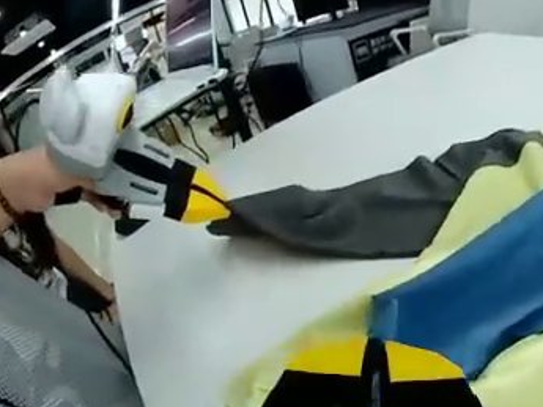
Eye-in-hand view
As seen in the photo, which lies farther from the camera: the spot at x=151, y=264 or the spot at x=252, y=13?
Answer: the spot at x=252, y=13
What's the depth to the spot at x=115, y=264?
Answer: approx. 442 mm
What's the camera depth reading for the spot at x=463, y=283?
Answer: approx. 183 mm
What's the straight distance from the spot at x=188, y=368 over to the spot at x=151, y=264?
Answer: approx. 182 mm
closest to cam between the spot at x=480, y=66 and the spot at x=373, y=244?
Answer: the spot at x=373, y=244
Give me the depth of the spot at x=188, y=368.
Answer: approx. 250 mm
